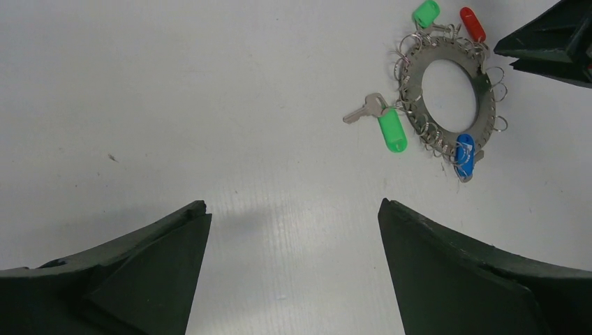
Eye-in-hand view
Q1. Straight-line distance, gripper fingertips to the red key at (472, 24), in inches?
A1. roughly 14 in

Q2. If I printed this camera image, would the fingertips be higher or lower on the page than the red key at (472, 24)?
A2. The fingertips are lower in the camera image.

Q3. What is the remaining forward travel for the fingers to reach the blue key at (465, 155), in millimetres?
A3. About 135 mm, forward only.

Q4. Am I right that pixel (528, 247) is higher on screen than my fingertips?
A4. No.

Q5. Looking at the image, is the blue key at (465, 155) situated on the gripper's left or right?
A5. The blue key at (465, 155)? right.

